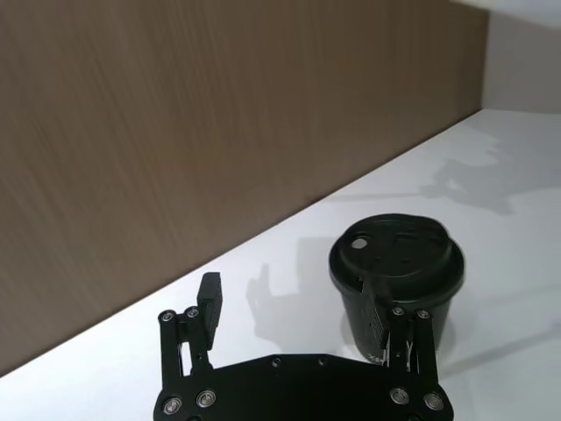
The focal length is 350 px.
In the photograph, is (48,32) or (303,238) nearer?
(48,32)

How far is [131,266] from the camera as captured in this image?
1.263ft

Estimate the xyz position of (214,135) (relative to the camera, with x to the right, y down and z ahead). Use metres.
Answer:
(-0.075, -0.089, 0.390)

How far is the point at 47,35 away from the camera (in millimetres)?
272

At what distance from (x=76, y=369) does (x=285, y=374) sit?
1.075 feet

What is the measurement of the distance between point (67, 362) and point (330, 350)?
265 millimetres

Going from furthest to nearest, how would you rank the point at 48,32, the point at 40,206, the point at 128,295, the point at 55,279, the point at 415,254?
the point at 128,295
the point at 55,279
the point at 40,206
the point at 48,32
the point at 415,254

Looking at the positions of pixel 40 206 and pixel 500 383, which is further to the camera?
pixel 40 206

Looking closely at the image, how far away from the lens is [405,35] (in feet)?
1.71

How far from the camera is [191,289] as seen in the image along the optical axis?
1.329 ft

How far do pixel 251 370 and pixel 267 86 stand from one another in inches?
14.36

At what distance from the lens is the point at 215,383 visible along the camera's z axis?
10.1cm

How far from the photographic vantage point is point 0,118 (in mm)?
273

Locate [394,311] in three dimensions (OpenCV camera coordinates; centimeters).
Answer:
(4.7, 4.0, 14.1)

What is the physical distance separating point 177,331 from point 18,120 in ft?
0.84

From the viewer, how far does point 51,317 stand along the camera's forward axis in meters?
0.35

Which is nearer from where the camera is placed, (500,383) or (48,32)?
(500,383)

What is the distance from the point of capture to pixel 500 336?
0.28 m

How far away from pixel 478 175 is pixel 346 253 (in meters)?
0.38

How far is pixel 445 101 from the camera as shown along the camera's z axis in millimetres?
651

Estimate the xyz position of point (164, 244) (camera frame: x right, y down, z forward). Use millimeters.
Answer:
(-135, 34, 400)

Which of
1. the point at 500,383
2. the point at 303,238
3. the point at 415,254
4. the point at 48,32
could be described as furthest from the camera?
the point at 303,238

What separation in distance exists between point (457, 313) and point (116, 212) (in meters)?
0.34
